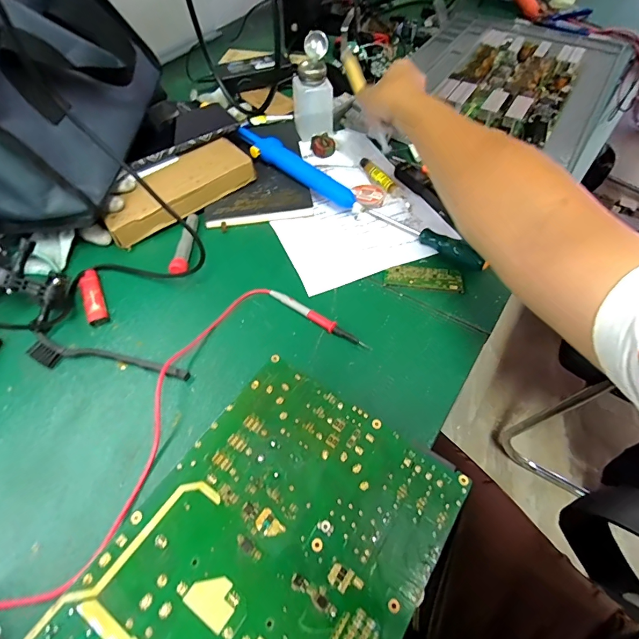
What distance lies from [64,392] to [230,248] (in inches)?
9.53

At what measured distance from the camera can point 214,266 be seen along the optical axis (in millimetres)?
499

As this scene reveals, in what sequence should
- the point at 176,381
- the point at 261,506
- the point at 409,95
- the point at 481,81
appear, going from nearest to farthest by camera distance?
the point at 261,506 < the point at 176,381 < the point at 409,95 < the point at 481,81

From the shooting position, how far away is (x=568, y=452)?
1111 mm

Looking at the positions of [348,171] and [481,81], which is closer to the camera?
[348,171]

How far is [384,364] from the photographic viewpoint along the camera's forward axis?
1.358 feet

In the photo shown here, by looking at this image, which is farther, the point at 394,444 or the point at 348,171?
the point at 348,171

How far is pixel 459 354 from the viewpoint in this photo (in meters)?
0.42

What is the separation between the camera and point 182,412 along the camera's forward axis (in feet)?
1.26

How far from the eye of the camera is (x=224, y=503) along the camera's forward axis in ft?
1.00

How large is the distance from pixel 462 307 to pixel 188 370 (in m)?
0.30

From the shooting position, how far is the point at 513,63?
727 mm

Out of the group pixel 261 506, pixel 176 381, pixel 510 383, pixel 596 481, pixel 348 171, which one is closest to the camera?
pixel 261 506

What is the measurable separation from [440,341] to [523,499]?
2.795 feet

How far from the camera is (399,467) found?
1.053 ft

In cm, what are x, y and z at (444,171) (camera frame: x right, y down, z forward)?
(12.3, -14.7, 40.0)

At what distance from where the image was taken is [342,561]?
283 mm

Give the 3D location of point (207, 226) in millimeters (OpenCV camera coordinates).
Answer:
(-147, -122, 529)

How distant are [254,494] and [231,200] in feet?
1.27

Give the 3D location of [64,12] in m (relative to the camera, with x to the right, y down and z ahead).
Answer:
(-0.307, -0.370, 0.488)

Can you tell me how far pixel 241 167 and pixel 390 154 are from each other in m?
0.23

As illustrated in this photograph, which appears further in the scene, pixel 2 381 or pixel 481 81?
pixel 481 81

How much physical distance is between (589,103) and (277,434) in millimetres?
1033
